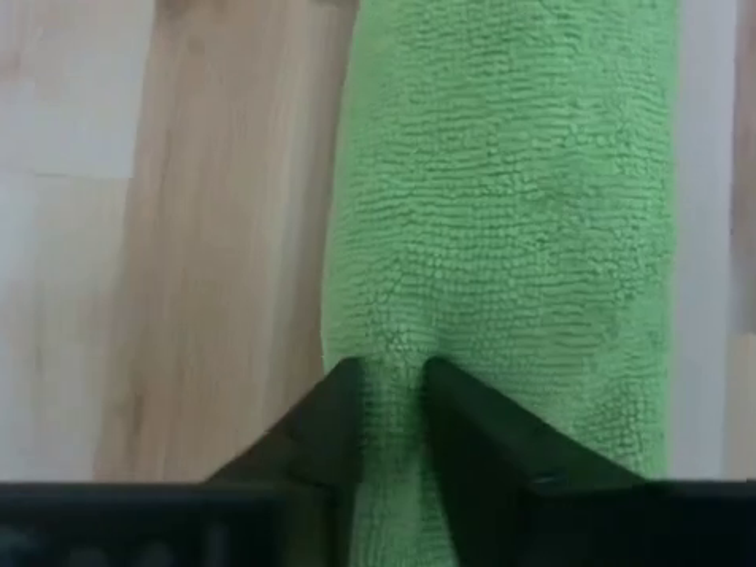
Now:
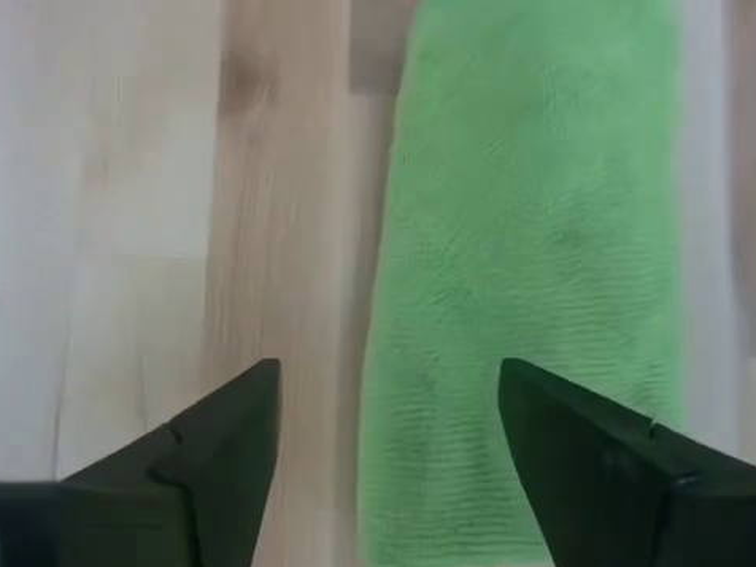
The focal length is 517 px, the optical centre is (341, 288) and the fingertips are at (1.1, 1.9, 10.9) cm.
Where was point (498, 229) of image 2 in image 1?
[467, 182]
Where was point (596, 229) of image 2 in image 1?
[581, 187]
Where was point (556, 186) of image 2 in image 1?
[537, 132]
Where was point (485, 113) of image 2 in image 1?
[463, 33]
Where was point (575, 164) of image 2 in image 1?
[561, 106]
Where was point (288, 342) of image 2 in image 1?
[218, 291]
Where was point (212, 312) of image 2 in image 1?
[130, 247]
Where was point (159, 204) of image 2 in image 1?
[78, 115]
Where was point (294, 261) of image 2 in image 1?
[231, 194]
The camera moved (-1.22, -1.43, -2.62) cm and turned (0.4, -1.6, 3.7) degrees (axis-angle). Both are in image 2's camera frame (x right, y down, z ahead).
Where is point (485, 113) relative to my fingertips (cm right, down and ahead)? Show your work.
Same point in image 1: (463, 33)
Lens distortion: small
Corrected for the turn = (463, 33) rotated by (-0.4, 1.6, -3.7) degrees = (461, 28)
Disparity in y = 28 - 113 = -85 px
Pixels from centre = 28 - 288 = -260 px
Depth = (focal length × move down - pixels from centre × move ahead) / disparity = (517 × (-1.43) - (-260) × (-2.62)) / (-85) = (-739.31 - 681.2) / (-85) = -1420.51 / (-85) = 16.7 cm
Right of the camera = (x - centre x) × depth / focal length = (485 - 341) × 16.7 / 517 = 4.7 cm
Down from the camera = (y - centre y) × depth / focal length = (113 - 288) × 16.7 / 517 = -5.7 cm
Offset = (right, down, depth) - fingertips = (4.7, -5.7, 16.7) - (1.1, 1.9, 10.9) = (3.6, -7.6, 5.8) cm
Would the fingertips close on that exact spot? no
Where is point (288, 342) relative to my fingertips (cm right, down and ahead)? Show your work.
Same point in image 1: (218, 291)
Lens distortion: small
Corrected for the turn = (218, 291) rotated by (-0.4, 1.6, -3.7) degrees = (234, 302)
Disparity in x = 234 - 288 = -54 px
Pixels from centre = 234 - 341 = -107 px
Depth = (focal length × move right - pixels from centre × move ahead) / disparity = (517 × (-1.22) - (-107) × (-2.62)) / (-54) = (-630.74 - 280.34) / (-54) = -911.08 / (-54) = 16.9 cm
Right of the camera = (x - centre x) × depth / focal length = (288 - 341) × 16.9 / 517 = -1.7 cm
Down from the camera = (y - centre y) × depth / focal length = (342 - 288) × 16.9 / 517 = 1.8 cm
Offset = (right, down, depth) - fingertips = (-1.7, 1.8, 16.9) - (1.1, 1.9, 10.9) = (-2.8, -0.1, 6.0) cm
Would the fingertips close on that exact spot? no
